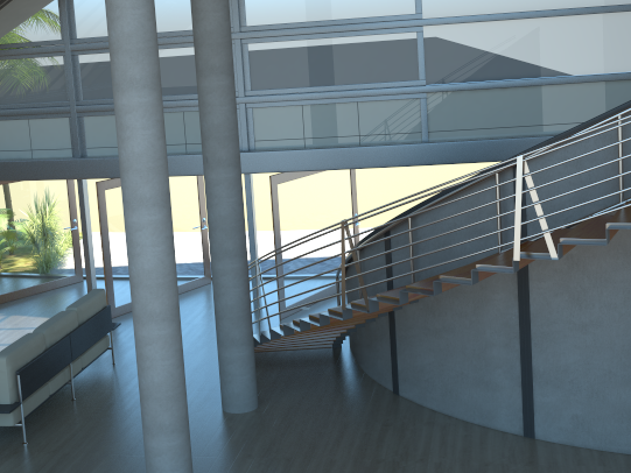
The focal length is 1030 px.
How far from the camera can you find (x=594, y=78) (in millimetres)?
13623

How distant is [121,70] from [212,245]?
3010mm

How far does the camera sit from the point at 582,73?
13679 mm

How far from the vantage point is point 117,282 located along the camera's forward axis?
48.3ft

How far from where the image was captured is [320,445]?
32.1ft

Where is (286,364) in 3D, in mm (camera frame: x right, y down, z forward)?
(-347, 1488, 12217)

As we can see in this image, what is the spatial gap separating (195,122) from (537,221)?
642cm

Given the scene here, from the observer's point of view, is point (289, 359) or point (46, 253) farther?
point (46, 253)

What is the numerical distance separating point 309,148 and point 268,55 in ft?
4.60

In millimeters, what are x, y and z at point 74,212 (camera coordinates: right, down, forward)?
(-3973, -391, 16845)

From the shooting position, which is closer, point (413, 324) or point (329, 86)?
point (413, 324)

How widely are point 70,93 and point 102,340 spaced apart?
13.5 feet

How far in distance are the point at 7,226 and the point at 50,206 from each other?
86cm

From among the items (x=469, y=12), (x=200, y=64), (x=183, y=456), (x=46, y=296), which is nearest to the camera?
(x=183, y=456)

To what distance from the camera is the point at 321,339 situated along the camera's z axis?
12121 mm

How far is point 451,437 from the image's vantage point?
982 cm

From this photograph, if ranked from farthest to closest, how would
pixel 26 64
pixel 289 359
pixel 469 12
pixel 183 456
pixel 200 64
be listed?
pixel 26 64, pixel 469 12, pixel 289 359, pixel 200 64, pixel 183 456

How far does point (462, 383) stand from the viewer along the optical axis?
10127 mm

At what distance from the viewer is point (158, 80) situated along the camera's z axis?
7910 mm

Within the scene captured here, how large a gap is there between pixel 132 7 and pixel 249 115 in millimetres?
6486

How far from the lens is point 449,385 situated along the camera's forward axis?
33.7 feet

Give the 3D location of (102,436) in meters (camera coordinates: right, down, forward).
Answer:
(-2.12, 1.98, 10.28)

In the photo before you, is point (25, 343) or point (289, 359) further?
point (289, 359)
